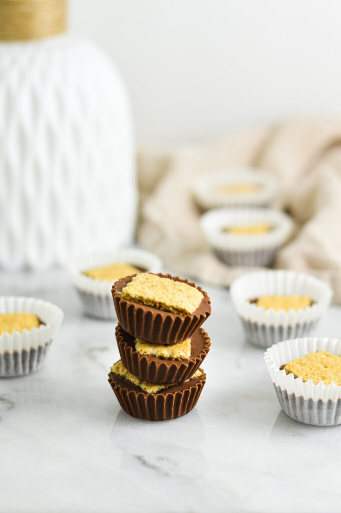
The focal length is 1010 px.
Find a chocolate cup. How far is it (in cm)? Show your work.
Location: (157, 318)
Edges: (115, 308), (203, 322)
Size in the image = √((203 - 115)² + (322 - 308)²) = 89 px
True size ≈ 3.8 cm
Depth = focal length · true size / size in the image = 1010 · 3.8 / 89 = 43.1 cm
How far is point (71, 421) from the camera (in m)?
0.46
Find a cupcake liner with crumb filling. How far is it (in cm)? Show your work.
Location: (101, 269)
Edges: (79, 296), (145, 251)
Size in the image = √((145 - 79)² + (296 - 251)²) = 80 px
True size ≈ 4.5 cm
Depth = focal length · true size / size in the image = 1010 · 4.5 / 80 = 56.8 cm
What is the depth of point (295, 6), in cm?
69.7
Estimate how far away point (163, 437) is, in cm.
44.6
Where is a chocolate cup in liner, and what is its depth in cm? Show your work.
Location: (279, 319)
Edges: (236, 308), (330, 300)
Size in the image = √((330 - 236)² + (308 - 300)²) = 94 px
True size ≈ 4.9 cm
Depth = focal length · true size / size in the image = 1010 · 4.9 / 94 = 52.6 cm
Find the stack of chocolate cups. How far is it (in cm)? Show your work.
Location: (154, 368)
Edges: (157, 273), (158, 419)
Size in the image = √((158 - 157)² + (419 - 273)²) = 146 px
True size ≈ 6.4 cm
Depth = focal length · true size / size in the image = 1010 · 6.4 / 146 = 44.3 cm
